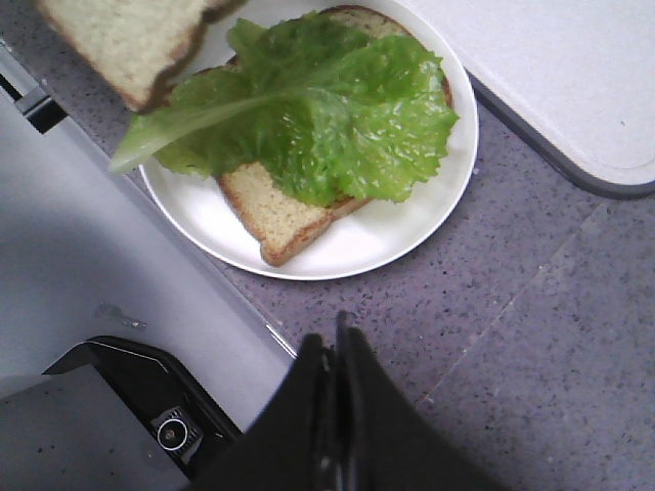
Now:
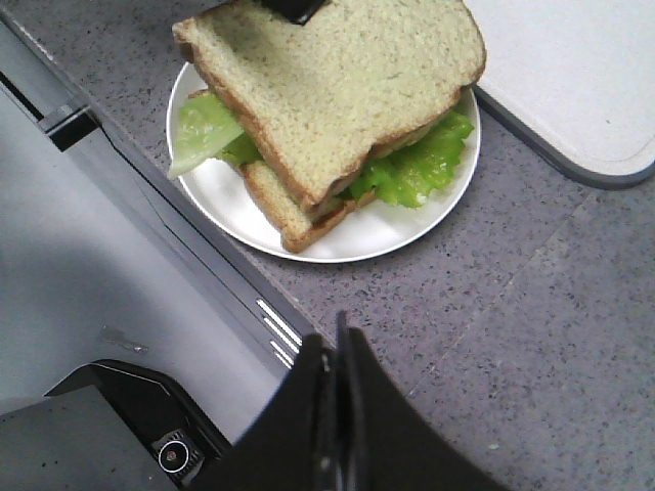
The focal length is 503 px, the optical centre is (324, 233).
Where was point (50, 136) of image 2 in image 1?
[28, 118]
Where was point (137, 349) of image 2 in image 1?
[135, 325]
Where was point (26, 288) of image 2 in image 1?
[20, 264]
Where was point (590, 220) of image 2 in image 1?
[599, 234]
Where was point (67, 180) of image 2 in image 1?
[58, 153]
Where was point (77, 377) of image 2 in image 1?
[74, 355]
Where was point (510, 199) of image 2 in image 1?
[512, 211]
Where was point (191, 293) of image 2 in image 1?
[188, 268]
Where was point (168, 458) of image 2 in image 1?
[166, 437]
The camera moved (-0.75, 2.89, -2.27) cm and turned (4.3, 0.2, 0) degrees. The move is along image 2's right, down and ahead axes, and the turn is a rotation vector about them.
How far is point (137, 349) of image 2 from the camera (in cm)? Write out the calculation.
Match in image 1: (135, 325)
Lens distortion: small
Corrected for the turn = (135, 325) rotated by (-4.3, -0.2, 0) degrees = (130, 365)
Disparity in y = 365 - 349 = 16 px
Pixels from centre = 365 - 233 = 132 px
Depth = (focal length × move down - pixels from centre × move ahead) / disparity = (503 × 2.89 - 132 × (-2.27)) / 16 = (1453.67 - (-299.64)) / 16 = 1753.31 / 16 = 109.6 cm
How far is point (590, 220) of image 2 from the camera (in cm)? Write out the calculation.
Match in image 1: (599, 234)
Lens distortion: small
Corrected for the turn = (599, 234) rotated by (-4.3, -0.2, 0) degrees = (598, 272)
Disparity in y = 272 - 220 = 52 px
Pixels from centre = 272 - 233 = 39 px
Depth = (focal length × move down - pixels from centre × move ahead) / disparity = (503 × 2.89 - 39 × (-2.27)) / 52 = (1453.67 - (-88.53)) / 52 = 1542.2 / 52 = 29.7 cm
